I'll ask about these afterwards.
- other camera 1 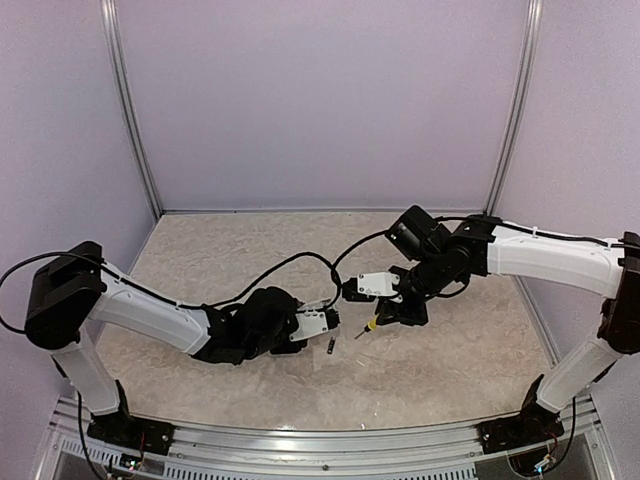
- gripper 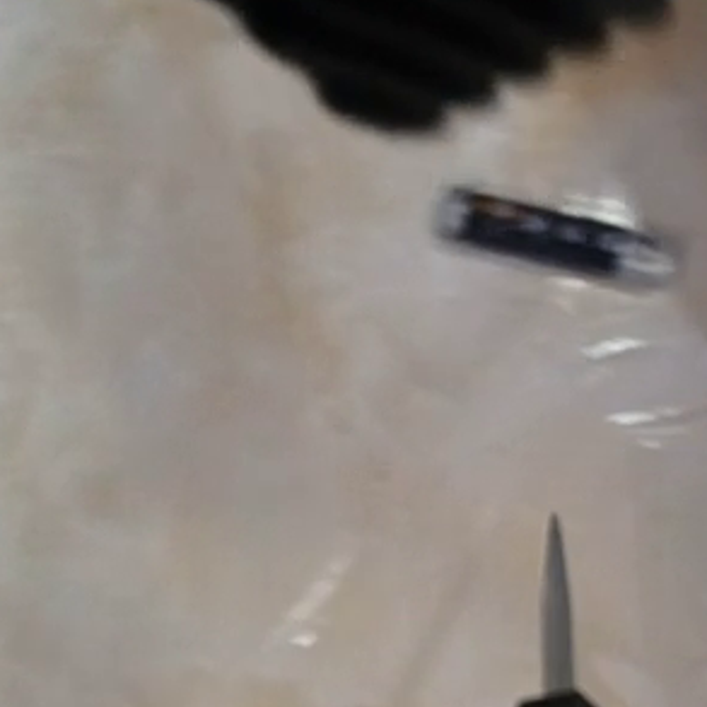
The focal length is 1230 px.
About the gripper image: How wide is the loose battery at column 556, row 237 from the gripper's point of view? roughly 1.1 centimeters
